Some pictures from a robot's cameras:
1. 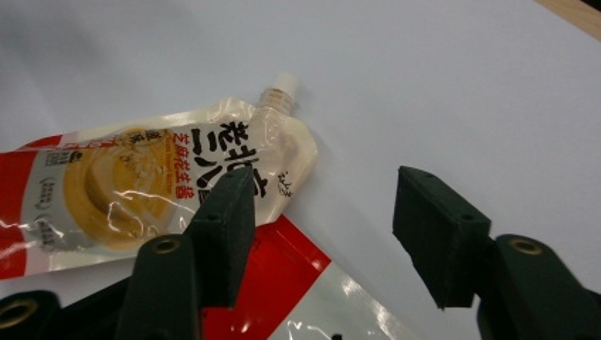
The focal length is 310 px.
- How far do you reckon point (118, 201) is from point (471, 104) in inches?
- Roughly 9.0 in.
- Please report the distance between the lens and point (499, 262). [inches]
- Roughly 2.5 in.
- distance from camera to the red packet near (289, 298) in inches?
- Roughly 5.3 in.
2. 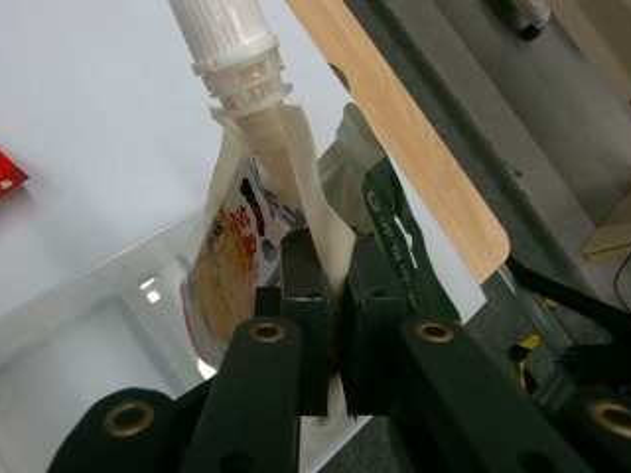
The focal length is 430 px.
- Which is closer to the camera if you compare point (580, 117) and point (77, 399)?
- Point (77, 399).
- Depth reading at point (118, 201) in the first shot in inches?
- Roughly 5.5 in.
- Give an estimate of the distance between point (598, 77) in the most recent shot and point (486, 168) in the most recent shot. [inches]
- Roughly 32.7 in.
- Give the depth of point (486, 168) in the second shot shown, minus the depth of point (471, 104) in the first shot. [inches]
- 44.9 in.
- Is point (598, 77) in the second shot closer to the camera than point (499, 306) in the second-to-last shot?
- No.
